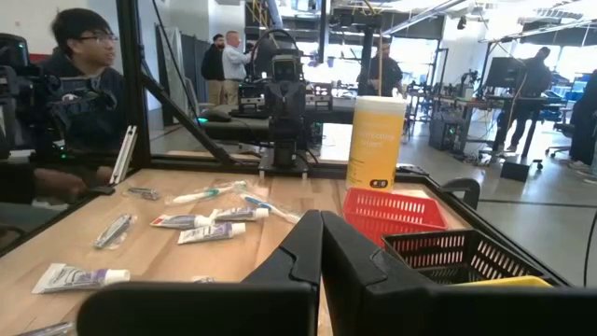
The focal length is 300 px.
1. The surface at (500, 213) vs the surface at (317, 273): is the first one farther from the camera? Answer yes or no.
Yes.
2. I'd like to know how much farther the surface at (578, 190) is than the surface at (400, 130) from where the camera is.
About 273.0 cm.
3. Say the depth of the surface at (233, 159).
Looks like 79.1 cm.
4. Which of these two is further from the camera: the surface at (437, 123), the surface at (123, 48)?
Probably the surface at (437, 123).
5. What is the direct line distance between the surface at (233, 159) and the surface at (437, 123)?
About 457.7 cm, straight-line.
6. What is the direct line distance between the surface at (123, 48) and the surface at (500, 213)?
About 307.8 cm.
